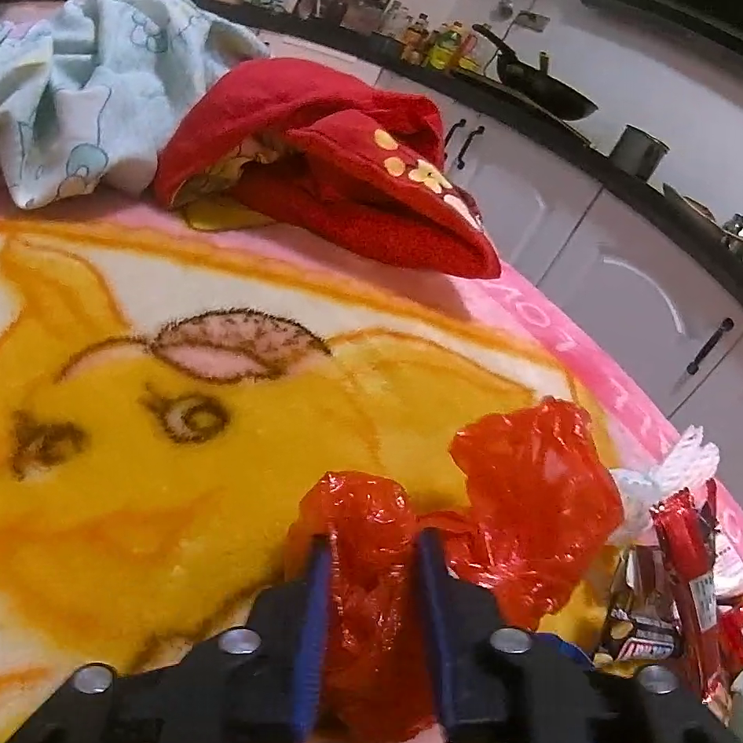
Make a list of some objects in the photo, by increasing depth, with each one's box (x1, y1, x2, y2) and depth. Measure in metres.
red snack package: [284, 472, 434, 743], 0.100 m
red snack package: [422, 397, 623, 630], 0.133 m
red snack package: [651, 489, 726, 705], 0.167 m
red cloth: [155, 58, 500, 278], 0.248 m
stainless steel pot: [609, 126, 669, 181], 0.944 m
black frying pan: [473, 24, 597, 120], 0.994 m

